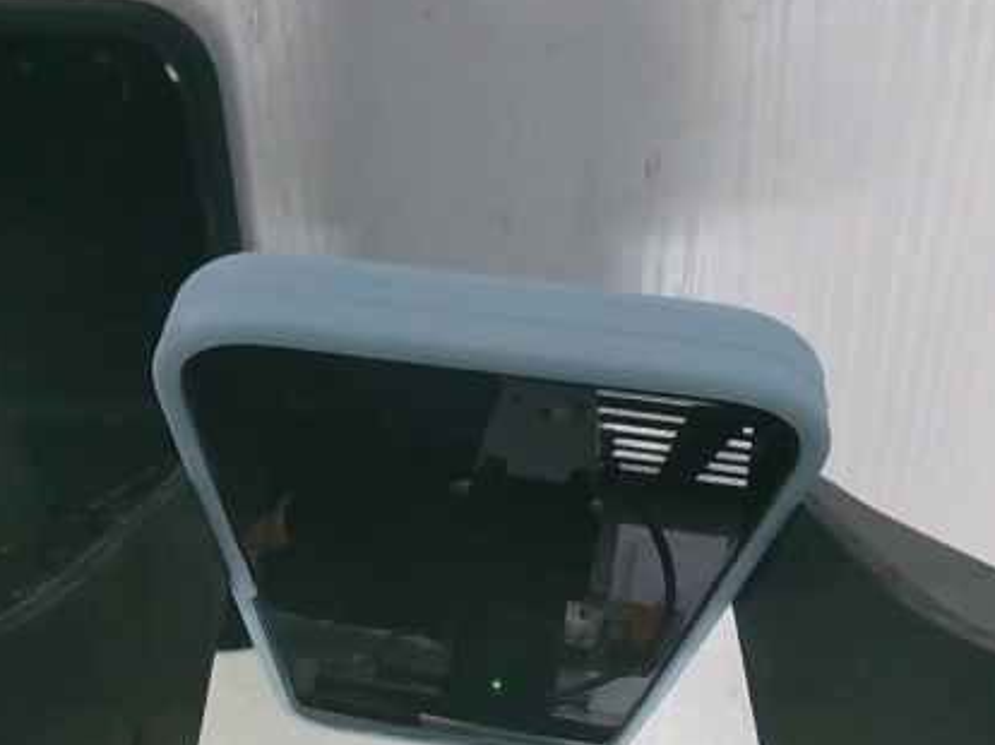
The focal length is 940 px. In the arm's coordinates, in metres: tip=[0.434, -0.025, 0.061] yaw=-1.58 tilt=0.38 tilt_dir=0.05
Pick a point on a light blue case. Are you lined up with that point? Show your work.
Light blue case: at (693, 349)
Spot straight below the gripper: (482, 455)
Error right in the image ~ 0.023 m
Error up in the image ~ 0.040 m
Image right, in the arm's axes = (cos(yaw), sin(yaw)) = (cos(-1.58), sin(-1.58)) = (-0.009, -1.000)
Image up, in the arm's axes = (-sin(yaw), cos(yaw)) = (1.000, -0.009)
Move = error right * image right + error up * image up = 0.023 * (-0.009, -1.000) + 0.040 * (1.000, -0.009) = (0.040, -0.023) m
New position = tip + move = (0.434, -0.025) + (0.040, -0.023) = (0.474, -0.048) m
Length of the move = sqrt(0.040**2 + (-0.023)**2) = 0.046 m
Lined up (within 0.02 m)? 0.046 >= 0.02, so no
